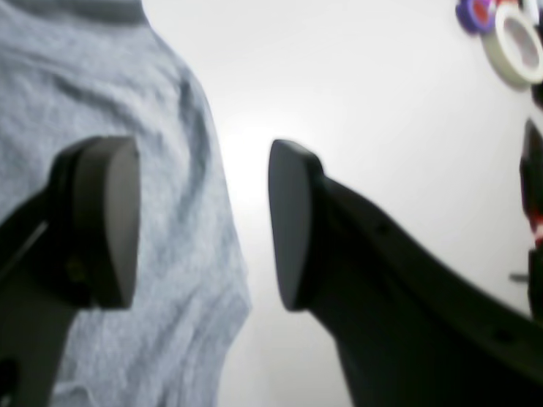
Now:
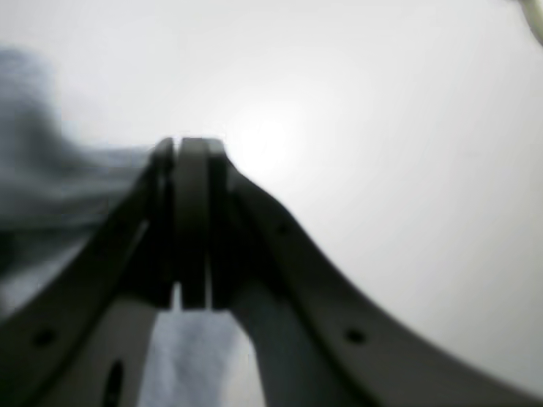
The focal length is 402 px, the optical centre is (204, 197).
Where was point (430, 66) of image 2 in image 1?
[399, 91]
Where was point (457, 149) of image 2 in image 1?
[421, 163]
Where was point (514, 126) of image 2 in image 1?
[476, 147]
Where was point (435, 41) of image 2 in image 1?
[404, 70]
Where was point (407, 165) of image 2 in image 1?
[376, 173]
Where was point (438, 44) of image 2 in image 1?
[407, 73]
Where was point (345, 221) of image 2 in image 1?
hidden
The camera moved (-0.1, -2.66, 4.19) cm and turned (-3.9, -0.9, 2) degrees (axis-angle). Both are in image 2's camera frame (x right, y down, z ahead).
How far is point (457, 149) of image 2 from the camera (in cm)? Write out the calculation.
Match in image 1: (421, 163)
Lens distortion: small
Without the rotation = (421, 163) rotated by (3.9, 0.9, -2) degrees = (429, 127)
Parallax in x = 429 - 457 = -28 px
Pixels from centre = 429 - 204 = 225 px
Depth = (focal length · move right - pixels from centre · move ahead) / parallax = (402 · (-0.1) - 225 · 4.19) / (-28) = (-40.2 - 942.75) / (-28) = -982.95 / (-28) = 35.1 cm
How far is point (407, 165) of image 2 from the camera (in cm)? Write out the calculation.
Match in image 1: (376, 173)
Lens distortion: small
Without the rotation = (376, 173) rotated by (3.9, 0.9, -2) degrees = (383, 139)
Parallax in y = 139 - 165 = -26 px
Pixels from centre = 139 - 197 = -58 px
Depth = (focal length · move down - pixels from centre · move ahead) / parallax = (402 · (-2.66) - (-58) · 4.19) / (-26) = (-1069.32 - (-243.02)) / (-26) = -826.3 / (-26) = 31.8 cm
